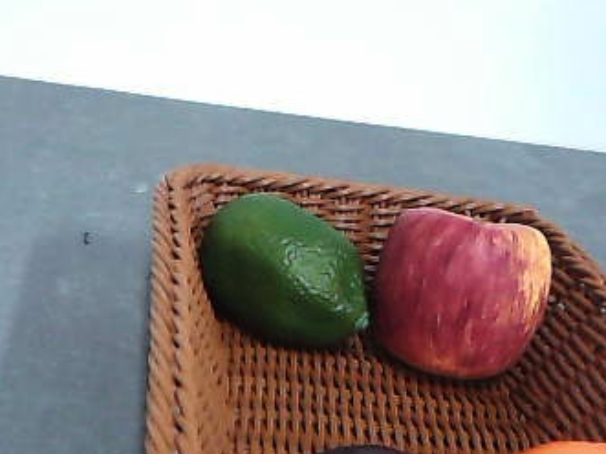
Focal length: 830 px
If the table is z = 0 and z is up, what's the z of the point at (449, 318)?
2 inches

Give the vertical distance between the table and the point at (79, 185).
0 inches

